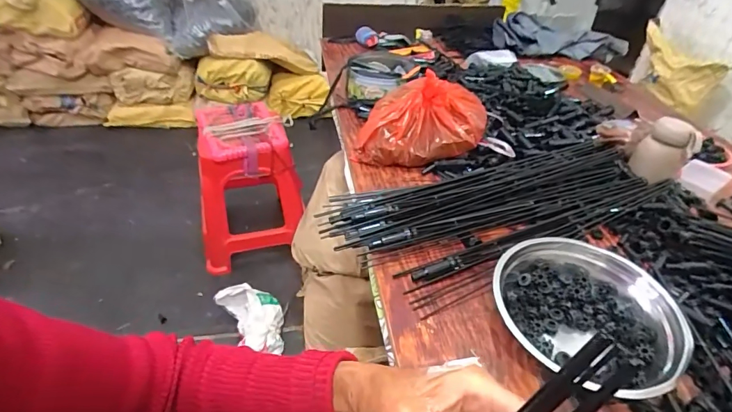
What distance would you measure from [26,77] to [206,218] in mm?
1474

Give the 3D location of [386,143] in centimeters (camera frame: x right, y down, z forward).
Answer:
(4.0, -12.2, 80.3)

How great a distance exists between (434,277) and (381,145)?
314 millimetres

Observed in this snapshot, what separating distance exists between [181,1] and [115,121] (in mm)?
772

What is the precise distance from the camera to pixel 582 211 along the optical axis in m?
0.699

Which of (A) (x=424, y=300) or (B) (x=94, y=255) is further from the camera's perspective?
(B) (x=94, y=255)

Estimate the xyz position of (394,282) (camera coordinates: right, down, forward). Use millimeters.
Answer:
(41, 110, 597)

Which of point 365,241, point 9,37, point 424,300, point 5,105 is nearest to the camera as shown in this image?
point 424,300

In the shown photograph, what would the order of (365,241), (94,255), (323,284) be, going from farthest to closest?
(94,255), (323,284), (365,241)

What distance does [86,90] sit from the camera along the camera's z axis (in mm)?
2240

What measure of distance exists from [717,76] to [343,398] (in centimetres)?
212.8

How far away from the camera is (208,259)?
1.544 meters

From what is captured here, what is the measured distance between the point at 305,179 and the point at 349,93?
1.053 metres

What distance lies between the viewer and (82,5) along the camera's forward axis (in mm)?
2064

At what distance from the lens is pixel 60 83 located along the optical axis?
216.6cm

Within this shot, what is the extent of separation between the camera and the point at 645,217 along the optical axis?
707 millimetres

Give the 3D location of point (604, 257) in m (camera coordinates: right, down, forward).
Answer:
(0.325, 0.070, 0.564)

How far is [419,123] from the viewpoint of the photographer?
0.822m

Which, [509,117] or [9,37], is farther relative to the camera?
[9,37]

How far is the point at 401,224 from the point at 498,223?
165 millimetres

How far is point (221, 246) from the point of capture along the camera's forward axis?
4.986ft

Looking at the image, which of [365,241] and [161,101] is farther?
[161,101]

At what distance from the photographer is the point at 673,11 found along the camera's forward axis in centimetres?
207.0
